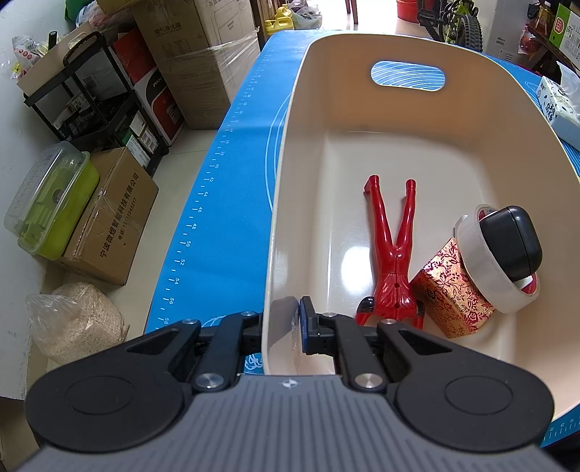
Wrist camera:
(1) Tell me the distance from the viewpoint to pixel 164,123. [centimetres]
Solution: Approx. 91.5 cm.
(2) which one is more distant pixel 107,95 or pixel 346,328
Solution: Pixel 107,95.
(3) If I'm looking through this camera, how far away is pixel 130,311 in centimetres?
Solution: Approx. 68.8 cm.
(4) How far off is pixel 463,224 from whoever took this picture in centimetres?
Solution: Approx. 15.6 cm.
